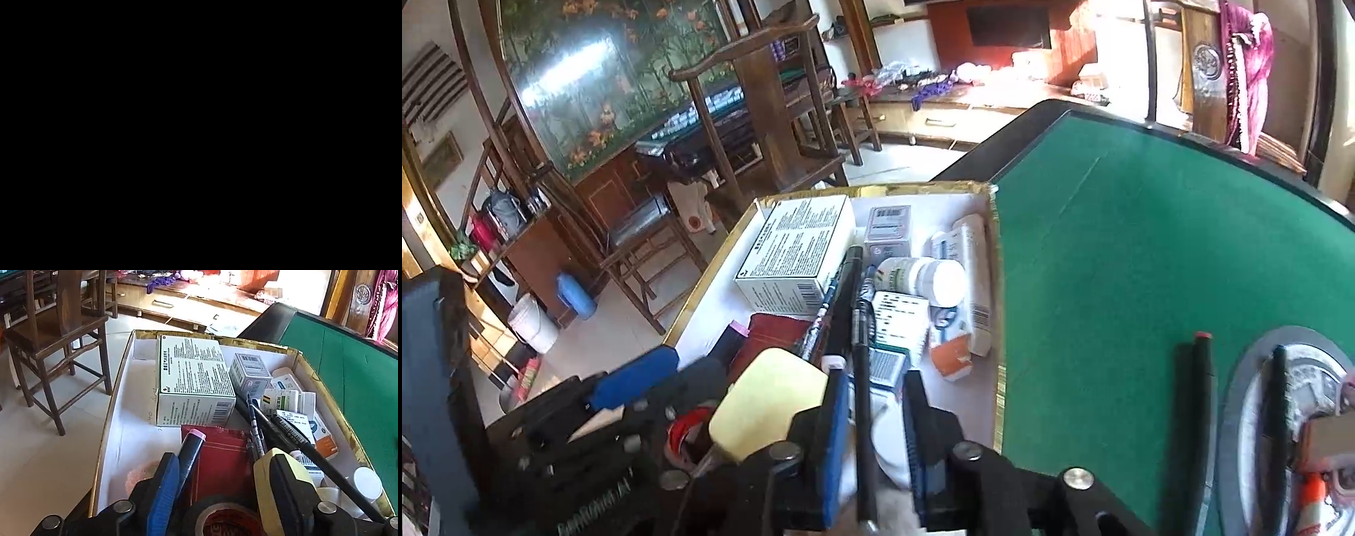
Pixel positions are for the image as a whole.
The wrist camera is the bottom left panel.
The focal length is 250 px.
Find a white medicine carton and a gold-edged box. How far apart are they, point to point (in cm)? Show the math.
White medicine carton: at (192, 380), depth ≈ 22.7 cm
Gold-edged box: at (117, 397), depth ≈ 20.3 cm
Difference in the image plane ≈ 6.6 cm
Depth difference = 22.7 - 20.3 = 2.4 cm
Total distance = √(difference in the image plane² + depth difference²) = √(6.6² + 2.4²) = 7.0 cm
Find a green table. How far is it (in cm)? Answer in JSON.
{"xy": [379, 396], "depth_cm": 38.7}
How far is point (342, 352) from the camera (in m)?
0.50
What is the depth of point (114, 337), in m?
1.84
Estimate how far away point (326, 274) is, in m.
1.84
